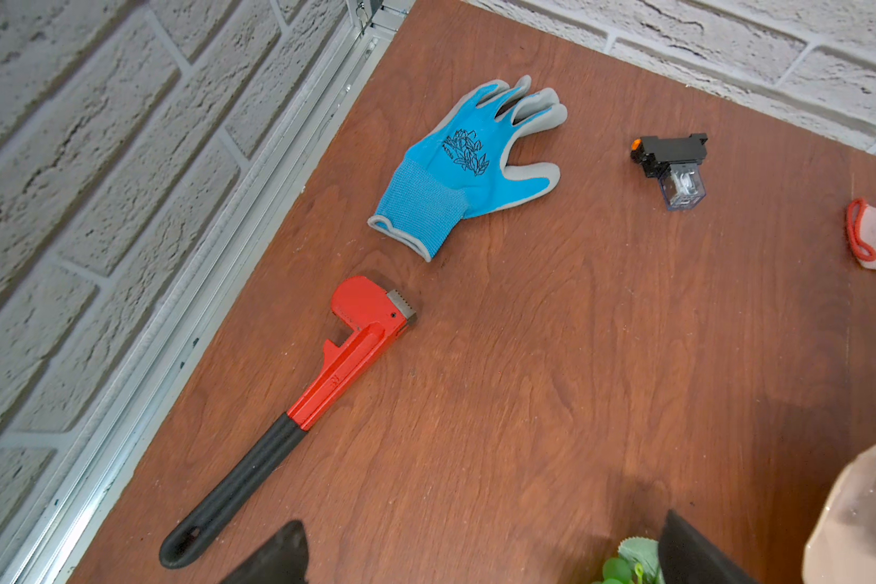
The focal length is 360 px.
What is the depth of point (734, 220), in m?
0.365
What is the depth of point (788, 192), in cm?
38.2
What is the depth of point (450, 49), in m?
0.400
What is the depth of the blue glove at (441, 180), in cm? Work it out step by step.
Physical span: about 22.2 cm
Opposite edges: (368, 224), (565, 108)
Apparent span = sqrt((565 - 368)^2 + (224 - 108)^2) = 229 px
Depth = focal length * physical span / apparent span = 360 * 22.2 / 229 = 34.9 cm
